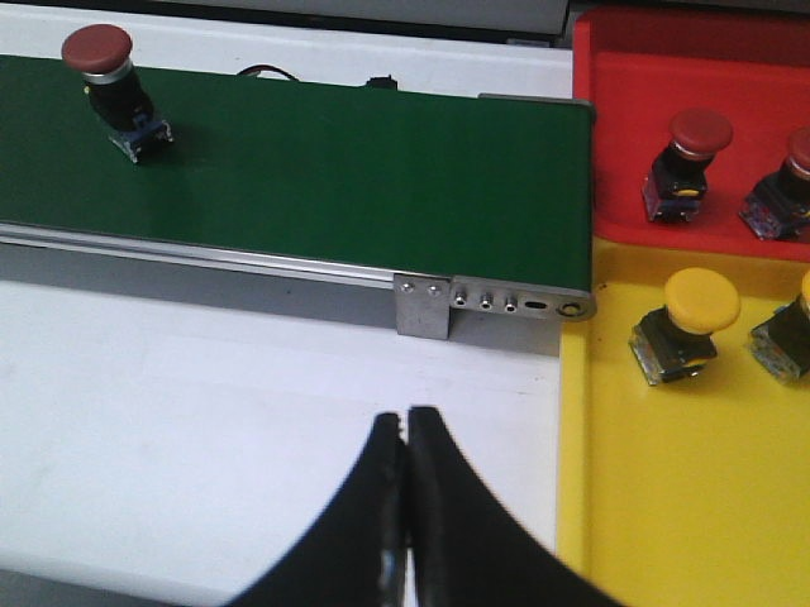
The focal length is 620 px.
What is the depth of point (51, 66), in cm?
45.4
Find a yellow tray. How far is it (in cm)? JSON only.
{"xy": [685, 474], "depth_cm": 34.9}
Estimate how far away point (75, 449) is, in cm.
37.2
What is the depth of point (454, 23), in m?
0.570
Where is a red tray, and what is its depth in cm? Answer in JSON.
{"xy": [648, 63], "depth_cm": 53.9}
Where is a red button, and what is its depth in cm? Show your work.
Pixel: (96, 49)
Opposite edges: (62, 49), (130, 49)
Size in the image = 130 - 62 = 68 px
True size ~ 3.7 cm
Distance = focal length * true size / size in the image = 620 * 3.7 / 68 = 33.7 cm
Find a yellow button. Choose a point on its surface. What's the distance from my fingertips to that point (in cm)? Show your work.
Where the fingertips would meet: pixel (416, 459), depth ~ 11.7 cm
Yellow button: pixel (701, 297), depth ~ 32.3 cm
Ahead = object depth - fingertip depth = 32.3 - 11.7 = 20.6 cm
Right of the fingertips ~ 15.2 cm
Down from the fingertips ~ -2.7 cm
Distance = sqrt(ahead**2 + right**2 + down**2) = sqrt(20.6**2 + 15.2**2 + (-2.7)**2) = 25.7 cm
